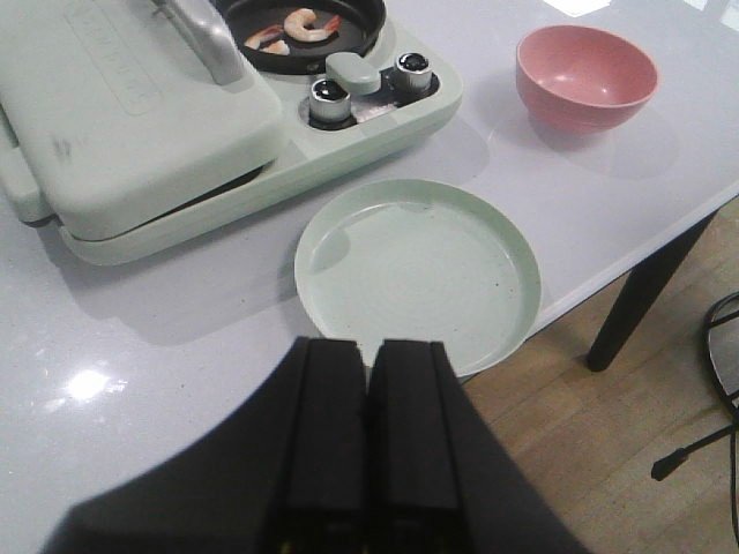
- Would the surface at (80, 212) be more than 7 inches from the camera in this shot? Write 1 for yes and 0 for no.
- 1
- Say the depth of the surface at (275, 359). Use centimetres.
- 39.4 centimetres.
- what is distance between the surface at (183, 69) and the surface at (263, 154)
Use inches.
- 3.3 inches.
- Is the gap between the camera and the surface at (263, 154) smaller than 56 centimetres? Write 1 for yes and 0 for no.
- 1
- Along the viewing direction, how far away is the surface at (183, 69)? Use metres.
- 0.407 metres.
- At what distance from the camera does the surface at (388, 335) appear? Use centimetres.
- 40.7 centimetres.
